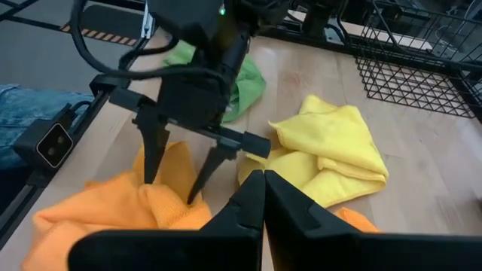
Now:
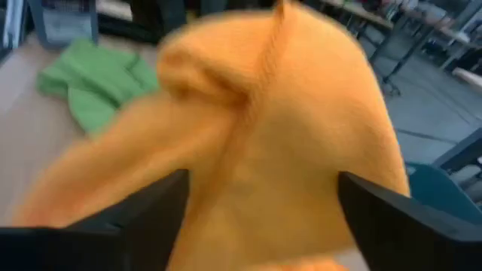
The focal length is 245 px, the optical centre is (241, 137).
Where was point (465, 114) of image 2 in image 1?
out of view
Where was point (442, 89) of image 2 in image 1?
out of view
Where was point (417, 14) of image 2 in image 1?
out of view
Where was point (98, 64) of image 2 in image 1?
hidden
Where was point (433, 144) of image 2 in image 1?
out of view
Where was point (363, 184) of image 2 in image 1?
on the gripper
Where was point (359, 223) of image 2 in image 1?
on the gripper
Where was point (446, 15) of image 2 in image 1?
out of view
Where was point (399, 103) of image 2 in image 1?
out of view
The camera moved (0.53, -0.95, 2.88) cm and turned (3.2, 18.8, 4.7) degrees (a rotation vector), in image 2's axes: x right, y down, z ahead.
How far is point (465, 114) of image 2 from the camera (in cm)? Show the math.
Match in image 1: out of view, so can't triangulate
Depth by eye ~ 366.8 cm
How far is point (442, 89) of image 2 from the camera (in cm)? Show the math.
Match in image 1: out of view, so can't triangulate
Depth by eye ~ 397.5 cm
